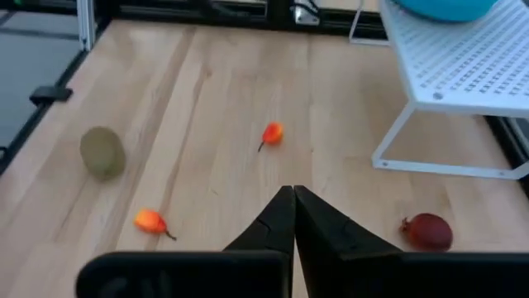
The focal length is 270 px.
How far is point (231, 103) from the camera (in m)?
0.444
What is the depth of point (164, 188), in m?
0.355
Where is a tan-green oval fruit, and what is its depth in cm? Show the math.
Location: (102, 146)
Opposite edges: (91, 129), (114, 177)
Size in the image = √((114 - 91)² + (177 - 129)²) = 53 px
True size ≈ 6.8 cm
Depth = focal length × true size / size in the image = 270 × 6.8 / 53 = 34.6 cm
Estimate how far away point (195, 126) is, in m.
0.414
